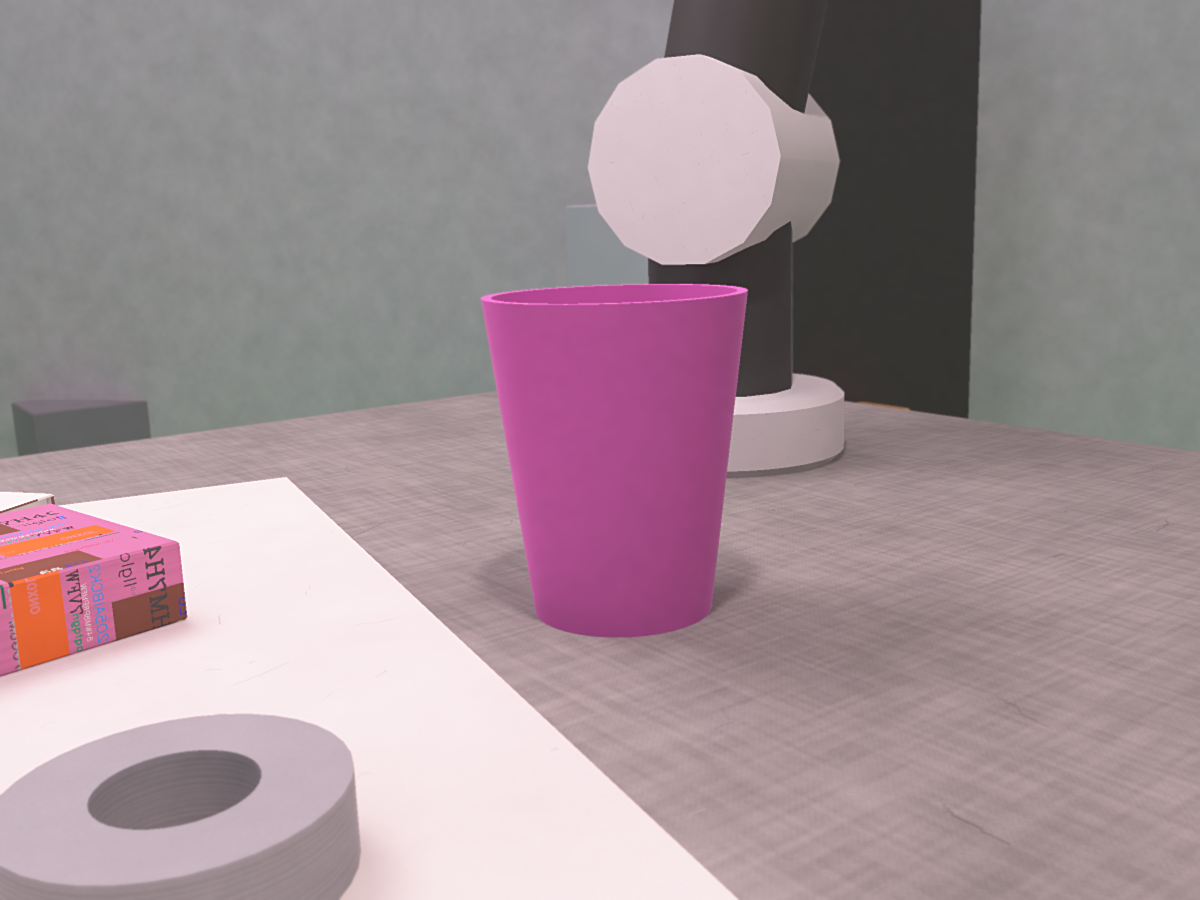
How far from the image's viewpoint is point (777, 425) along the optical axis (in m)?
0.549

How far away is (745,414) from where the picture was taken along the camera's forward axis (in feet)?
1.788

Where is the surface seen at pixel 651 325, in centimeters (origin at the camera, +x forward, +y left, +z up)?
(32.4, -1.4, 3.4)

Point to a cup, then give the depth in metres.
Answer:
(618, 446), 0.334 metres

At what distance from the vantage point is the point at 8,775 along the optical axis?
0.276 meters

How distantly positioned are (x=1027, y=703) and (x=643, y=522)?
11.4 cm

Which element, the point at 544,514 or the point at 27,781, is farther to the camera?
the point at 544,514

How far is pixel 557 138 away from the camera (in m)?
2.668

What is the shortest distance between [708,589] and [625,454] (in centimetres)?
5.9

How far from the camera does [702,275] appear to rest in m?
0.560

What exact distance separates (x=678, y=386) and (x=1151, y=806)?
158 millimetres

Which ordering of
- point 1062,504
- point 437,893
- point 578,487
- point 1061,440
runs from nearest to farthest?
1. point 437,893
2. point 578,487
3. point 1062,504
4. point 1061,440

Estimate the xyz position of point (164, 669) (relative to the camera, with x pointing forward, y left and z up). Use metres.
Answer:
(0.339, 0.126, -0.064)

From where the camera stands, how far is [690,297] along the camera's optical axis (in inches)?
15.26

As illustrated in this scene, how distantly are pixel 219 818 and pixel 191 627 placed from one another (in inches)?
6.69

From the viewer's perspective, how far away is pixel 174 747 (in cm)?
24.5

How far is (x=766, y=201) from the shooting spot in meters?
0.524

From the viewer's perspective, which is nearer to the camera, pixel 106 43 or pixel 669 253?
pixel 669 253
